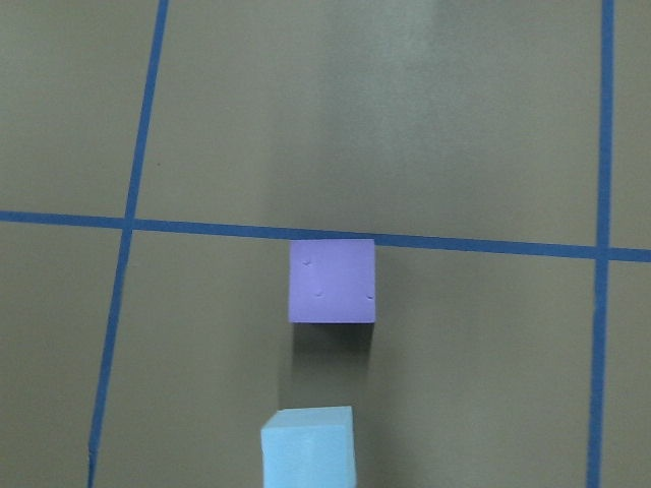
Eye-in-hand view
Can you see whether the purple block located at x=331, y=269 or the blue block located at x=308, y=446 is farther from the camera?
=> the purple block
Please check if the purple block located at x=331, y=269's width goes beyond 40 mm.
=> yes
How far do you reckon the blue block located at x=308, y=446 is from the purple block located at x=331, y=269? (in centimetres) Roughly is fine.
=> 12 cm
